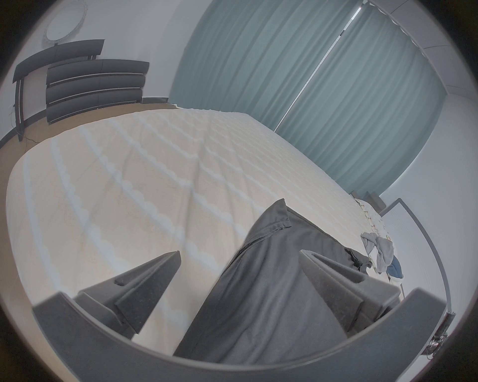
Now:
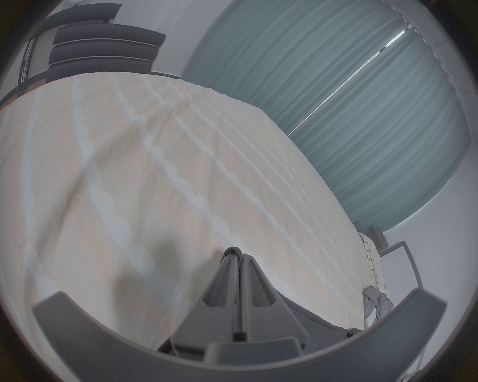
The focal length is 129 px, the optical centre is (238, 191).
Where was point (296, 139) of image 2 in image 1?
[281, 132]
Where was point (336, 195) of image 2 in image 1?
[327, 171]
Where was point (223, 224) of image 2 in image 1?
[250, 176]
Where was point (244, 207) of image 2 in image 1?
[256, 171]
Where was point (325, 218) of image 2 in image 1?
[310, 182]
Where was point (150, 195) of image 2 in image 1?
[222, 167]
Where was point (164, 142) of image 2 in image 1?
[214, 149]
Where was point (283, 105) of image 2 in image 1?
[265, 106]
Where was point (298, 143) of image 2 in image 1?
[284, 135]
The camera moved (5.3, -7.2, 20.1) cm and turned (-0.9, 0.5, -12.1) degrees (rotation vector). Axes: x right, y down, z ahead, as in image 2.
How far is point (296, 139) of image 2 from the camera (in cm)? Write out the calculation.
Match in image 1: (281, 132)
Lens distortion: too large to triangulate
Depth by eye ~ 113.8 cm
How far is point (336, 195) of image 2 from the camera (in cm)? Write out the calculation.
Match in image 1: (327, 171)
Lens distortion: too large to triangulate
Depth by eye ~ 117.7 cm
